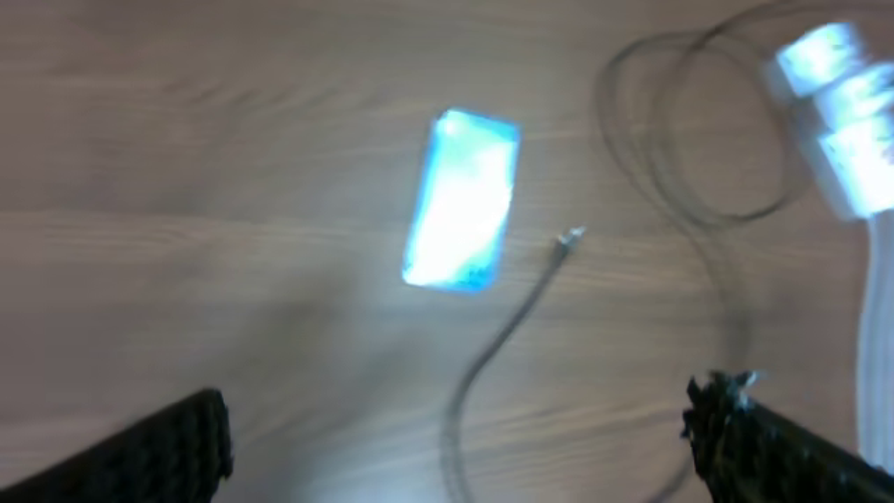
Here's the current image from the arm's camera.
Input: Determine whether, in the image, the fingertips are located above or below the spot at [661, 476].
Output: above
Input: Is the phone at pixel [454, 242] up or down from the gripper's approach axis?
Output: down
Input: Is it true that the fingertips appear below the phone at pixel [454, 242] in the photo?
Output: yes
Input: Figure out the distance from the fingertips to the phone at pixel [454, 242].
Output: roughly 326 mm
